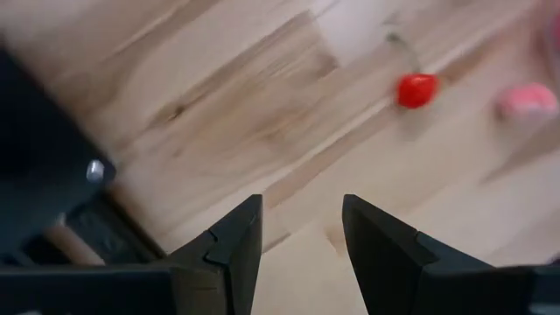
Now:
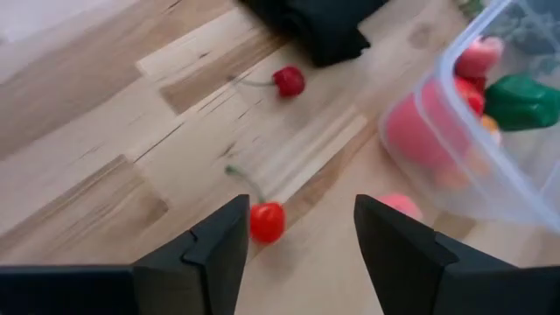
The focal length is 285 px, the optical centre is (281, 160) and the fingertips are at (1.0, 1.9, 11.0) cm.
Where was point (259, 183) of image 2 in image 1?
[417, 53]
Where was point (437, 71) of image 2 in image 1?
out of view
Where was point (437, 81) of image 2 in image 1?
out of view
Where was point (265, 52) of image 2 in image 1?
out of view
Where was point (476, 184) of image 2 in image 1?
out of view
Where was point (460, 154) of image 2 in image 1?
out of view
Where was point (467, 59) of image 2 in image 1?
out of view
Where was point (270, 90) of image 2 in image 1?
out of view
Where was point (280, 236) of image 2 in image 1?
[425, 104]
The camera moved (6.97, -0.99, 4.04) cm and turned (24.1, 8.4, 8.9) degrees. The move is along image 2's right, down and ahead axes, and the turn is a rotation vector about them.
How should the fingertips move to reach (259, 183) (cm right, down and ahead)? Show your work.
In image 1: (417, 53)
Lens distortion: small
Without the rotation = (417, 53) rotated by (-24.1, -8.4, -8.9) degrees = (354, 165)
Shift in x = 354 - 259 = 95 px
Pixels from centre = 354 - 281 = 73 px
Depth = (focal length * move right - pixels from centre * move ahead) / shift = (285 * 6.97 - 73 * 4.04) / 95 = (1986.45 - 294.92) / 95 = 1691.53 / 95 = 17.8 cm
Right of the camera = (x - centre x) * depth / focal length = (259 - 281) * 17.8 / 285 = -1.4 cm
Down from the camera = (y - centre y) * depth / focal length = (183 - 160) * 17.8 / 285 = 1.4 cm
From the fingertips = (right, down, depth) - fingertips = (-1.4, 1.4, 17.8) - (1.0, 1.9, 11.0) = (-2.4, -0.5, 6.8) cm
Between the fingers? no
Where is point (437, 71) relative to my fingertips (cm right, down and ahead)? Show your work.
In image 1: out of view, so can't triangulate
Depth by eye: about 14.9 cm
Right of the camera = (x - centre x) * depth / focal length = (437 - 281) * 14.9 / 285 = 8.2 cm
Down from the camera = (y - centre y) * depth / focal length = (71 - 160) * 14.9 / 285 = -4.7 cm
From the fingertips = (right, down, depth) - fingertips = (8.2, -4.7, 14.9) - (1.0, 1.9, 11.0) = (7.2, -6.6, 3.9) cm
Between the fingers? no
